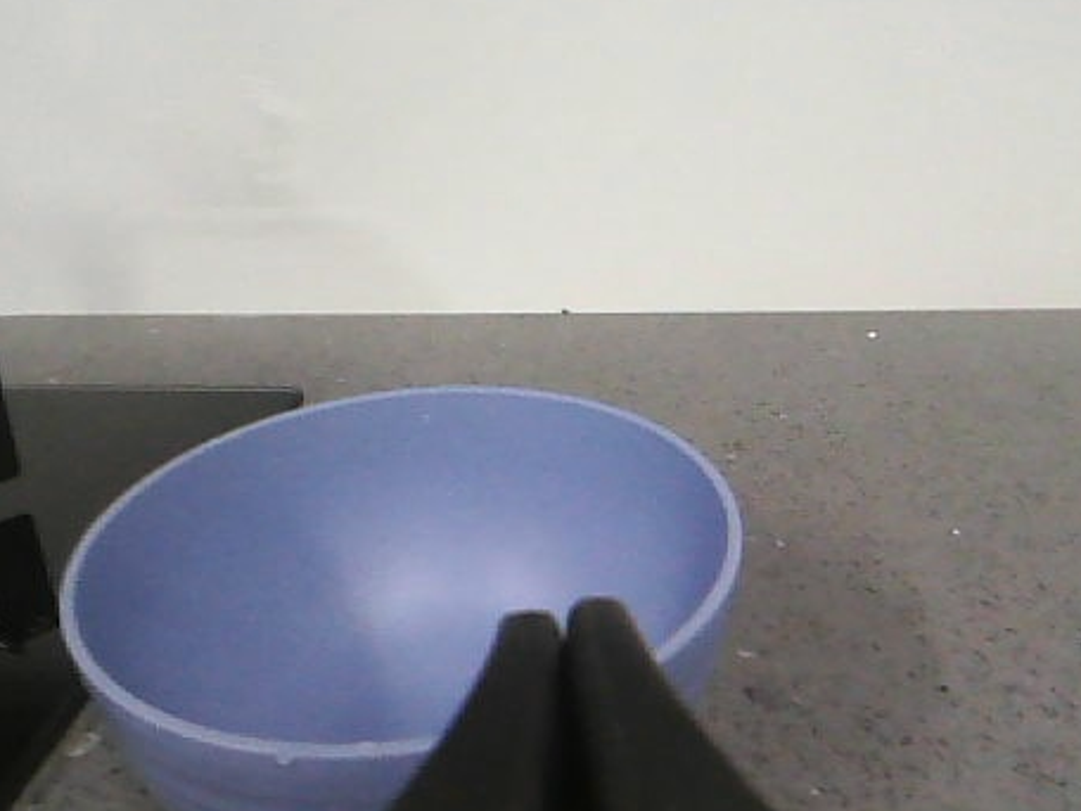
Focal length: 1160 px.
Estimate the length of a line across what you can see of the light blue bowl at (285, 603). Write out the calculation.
Actual size ~ 14.7 cm
Opposite edges: (114, 731), (696, 453)
Size in the image = sqrt((696 - 114)**2 + (731 - 453)**2) = 645 px
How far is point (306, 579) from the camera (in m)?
0.324
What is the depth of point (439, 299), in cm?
59.4
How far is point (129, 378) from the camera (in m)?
0.533
